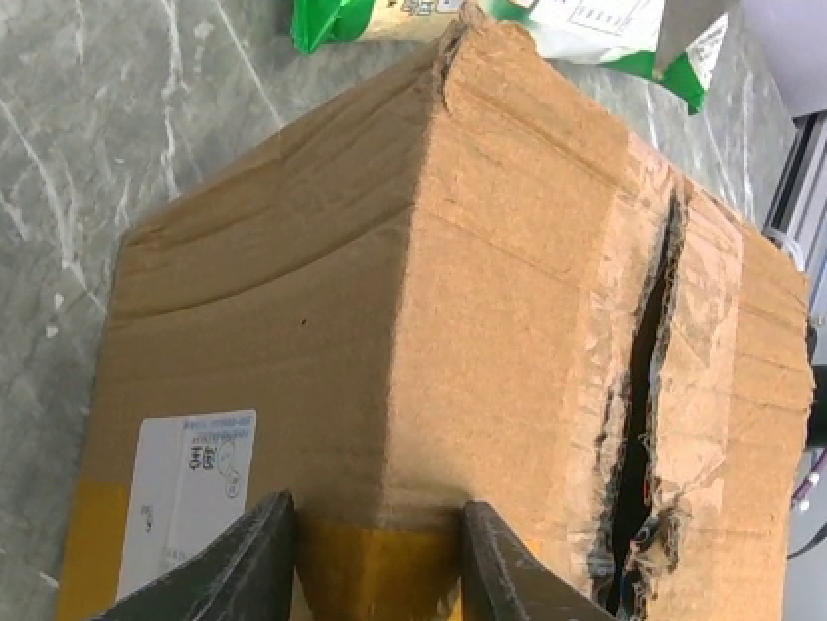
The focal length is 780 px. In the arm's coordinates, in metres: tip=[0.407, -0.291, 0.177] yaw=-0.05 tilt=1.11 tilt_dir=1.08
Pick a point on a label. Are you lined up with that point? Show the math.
Label: pixel (189, 482)
Going straight down, the gripper lands at: (380, 515)
Gap right in the image ≈ -0.010 m
Gap up in the image ≈ 0.005 m
Image right, in the arm's axes = (cos(yaw), sin(yaw)) = (cos(-0.05), sin(-0.05)) = (0.999, -0.050)
Image up, in the arm's axes = (-sin(yaw), cos(yaw)) = (0.050, 0.999)
Move = gap right × image right + gap up × image up = -0.010 × (0.999, -0.050) + 0.005 × (0.050, 0.999) = (-0.010, 0.005) m
Target = tip + move = (0.407, -0.291) + (-0.010, 0.005) = (0.397, -0.286) m
Distance to move = √((-0.010)² + 0.005²) = 0.011 m
Lined up (within 0.02 m)? 0.011 < 0.02, so yes
